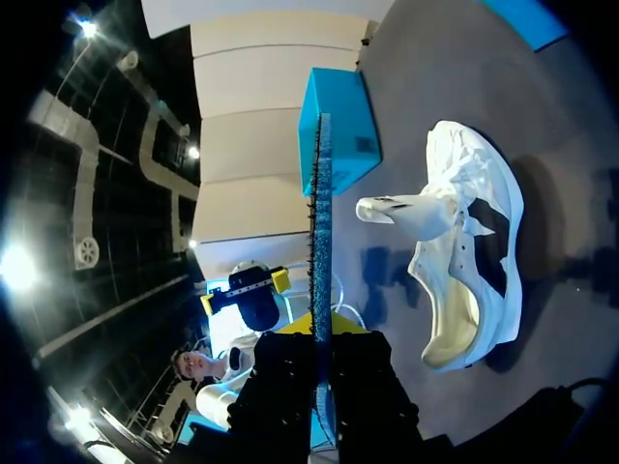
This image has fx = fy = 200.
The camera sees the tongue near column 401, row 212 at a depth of 0.138 metres.
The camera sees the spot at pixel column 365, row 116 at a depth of 0.430 metres.
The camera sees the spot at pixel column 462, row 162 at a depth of 0.156 metres.
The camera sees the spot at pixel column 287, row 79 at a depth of 1.640 metres.
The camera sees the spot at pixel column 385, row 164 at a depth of 0.427 metres.
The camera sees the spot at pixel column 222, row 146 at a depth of 1.929 metres.
